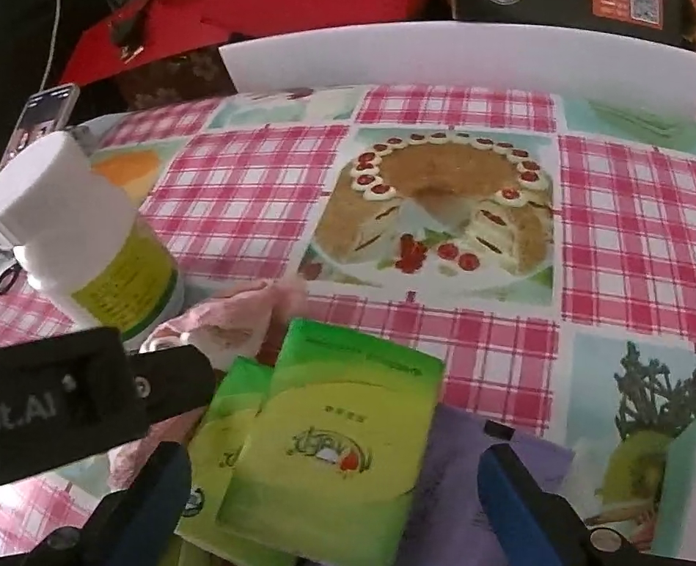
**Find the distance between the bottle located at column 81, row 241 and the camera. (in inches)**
5.9 inches

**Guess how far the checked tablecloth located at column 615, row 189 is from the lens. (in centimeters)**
19.5 centimeters

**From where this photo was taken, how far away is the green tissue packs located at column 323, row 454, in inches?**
4.2 inches

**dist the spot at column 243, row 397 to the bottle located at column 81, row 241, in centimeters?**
8.7 centimeters

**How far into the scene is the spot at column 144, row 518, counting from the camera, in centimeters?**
7.2 centimeters

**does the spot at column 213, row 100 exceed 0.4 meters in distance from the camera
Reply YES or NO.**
NO

